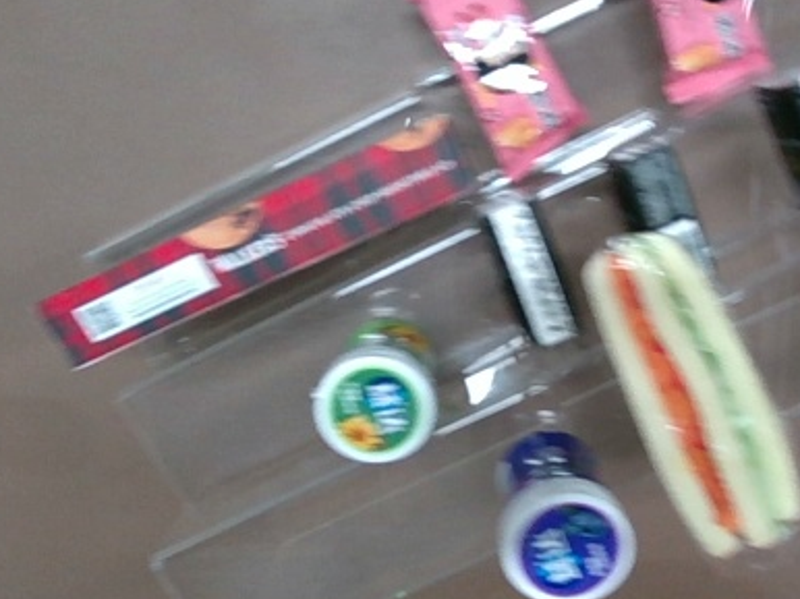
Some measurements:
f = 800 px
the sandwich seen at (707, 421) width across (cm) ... 5.4
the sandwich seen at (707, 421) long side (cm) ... 14.8
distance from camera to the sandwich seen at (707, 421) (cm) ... 33.3
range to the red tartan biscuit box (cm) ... 40.5
